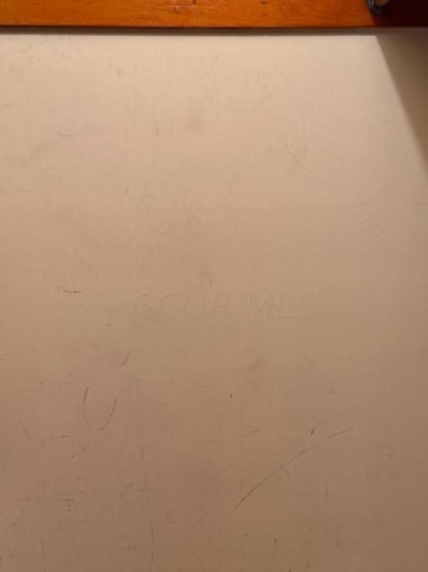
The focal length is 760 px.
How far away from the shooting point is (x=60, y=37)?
1.97 m

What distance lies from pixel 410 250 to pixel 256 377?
55 centimetres

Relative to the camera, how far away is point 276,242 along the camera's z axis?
2.05m

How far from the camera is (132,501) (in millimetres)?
2046

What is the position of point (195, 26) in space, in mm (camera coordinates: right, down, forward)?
(-47, -666, 1978)

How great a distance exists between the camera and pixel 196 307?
2.04 metres

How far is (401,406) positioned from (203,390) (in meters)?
0.55

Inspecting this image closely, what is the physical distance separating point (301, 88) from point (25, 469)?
1250mm

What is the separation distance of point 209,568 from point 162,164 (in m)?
1.10

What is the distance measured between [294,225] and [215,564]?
0.95 m

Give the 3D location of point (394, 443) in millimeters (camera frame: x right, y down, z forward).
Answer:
(504, 440, 2105)

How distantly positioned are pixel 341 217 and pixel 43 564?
1230 mm

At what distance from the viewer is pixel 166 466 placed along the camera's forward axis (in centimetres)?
205

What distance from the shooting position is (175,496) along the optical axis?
2.06 meters

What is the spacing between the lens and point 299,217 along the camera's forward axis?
205 centimetres

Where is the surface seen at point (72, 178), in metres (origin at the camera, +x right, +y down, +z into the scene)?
(-0.37, -0.28, 1.99)

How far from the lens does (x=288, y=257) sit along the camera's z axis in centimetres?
205

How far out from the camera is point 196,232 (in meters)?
2.03
